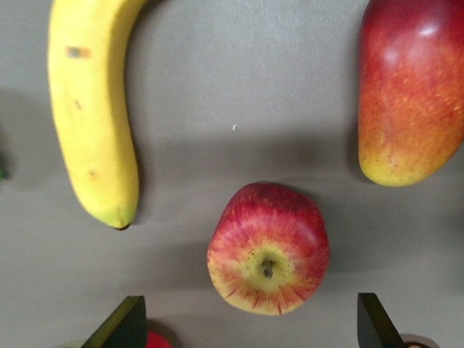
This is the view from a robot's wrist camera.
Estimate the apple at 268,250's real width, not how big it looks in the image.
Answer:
0.062 metres
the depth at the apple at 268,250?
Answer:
0.183 metres
